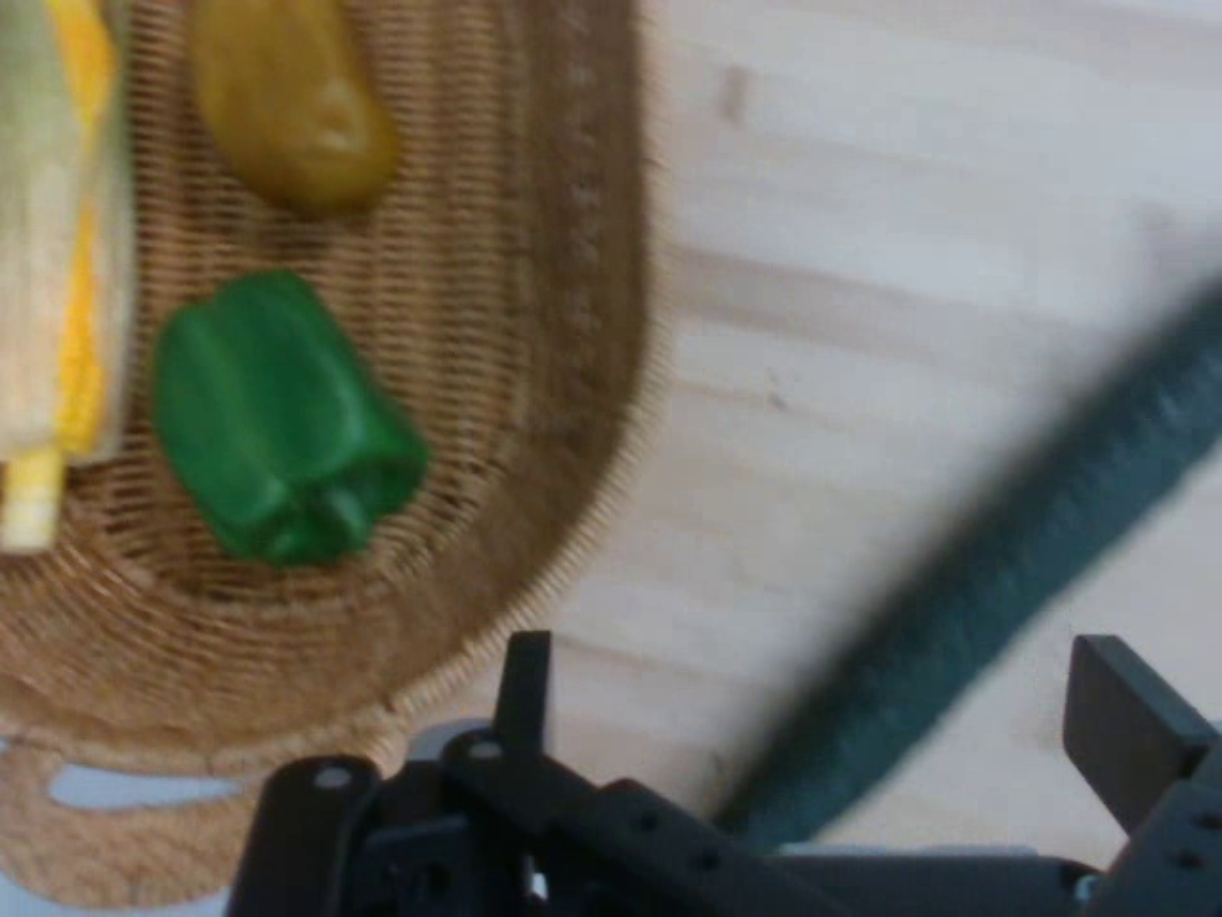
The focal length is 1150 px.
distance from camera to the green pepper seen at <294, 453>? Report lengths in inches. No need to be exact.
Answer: 13in
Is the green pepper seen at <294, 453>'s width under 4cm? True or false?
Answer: false
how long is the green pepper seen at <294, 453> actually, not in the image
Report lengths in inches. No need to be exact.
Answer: 3in
